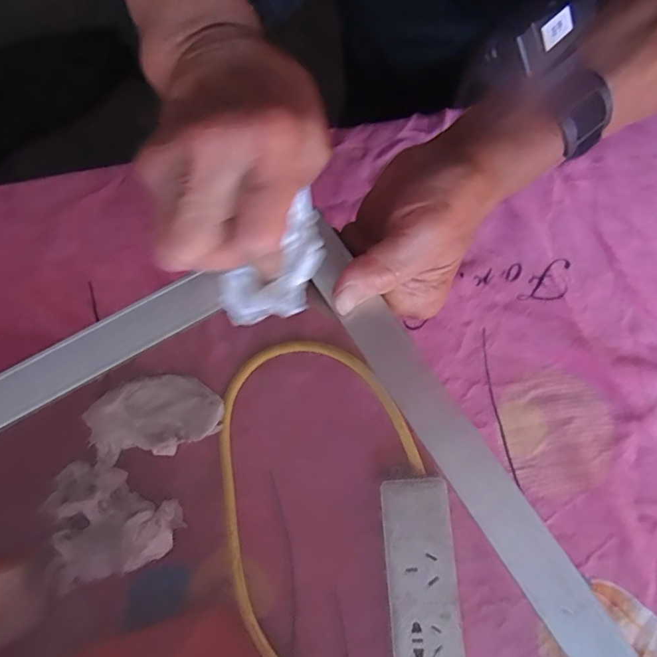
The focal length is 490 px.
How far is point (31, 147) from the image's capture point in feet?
4.083

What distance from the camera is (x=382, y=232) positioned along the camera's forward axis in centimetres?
27.6

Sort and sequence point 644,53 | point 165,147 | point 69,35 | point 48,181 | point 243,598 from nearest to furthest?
point 165,147 < point 644,53 < point 243,598 < point 48,181 < point 69,35

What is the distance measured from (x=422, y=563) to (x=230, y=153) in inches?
12.56

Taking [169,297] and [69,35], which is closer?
[169,297]

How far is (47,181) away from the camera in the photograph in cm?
45.4

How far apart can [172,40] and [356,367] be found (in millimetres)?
267

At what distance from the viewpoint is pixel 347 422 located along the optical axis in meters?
0.415

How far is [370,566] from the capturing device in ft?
1.269

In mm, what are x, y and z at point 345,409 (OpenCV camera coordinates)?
(14, 70, 416)

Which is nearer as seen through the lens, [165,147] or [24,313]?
[165,147]

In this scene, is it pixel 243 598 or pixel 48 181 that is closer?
pixel 243 598

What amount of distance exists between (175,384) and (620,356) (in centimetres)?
38.3

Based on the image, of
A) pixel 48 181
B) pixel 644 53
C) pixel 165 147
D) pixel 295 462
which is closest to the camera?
pixel 165 147

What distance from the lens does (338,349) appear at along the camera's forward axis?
1.387 ft

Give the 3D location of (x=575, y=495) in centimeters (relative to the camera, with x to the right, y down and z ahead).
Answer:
(20.5, 13.9, 40.5)

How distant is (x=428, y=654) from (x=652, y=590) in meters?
0.191

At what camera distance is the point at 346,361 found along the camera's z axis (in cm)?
42.0

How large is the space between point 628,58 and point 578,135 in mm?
49

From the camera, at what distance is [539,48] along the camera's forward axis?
0.839ft

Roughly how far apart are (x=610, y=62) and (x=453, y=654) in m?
0.400

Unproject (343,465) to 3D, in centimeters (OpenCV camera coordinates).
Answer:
(1.3, 11.5, 40.8)

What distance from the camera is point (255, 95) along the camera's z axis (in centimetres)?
22.5
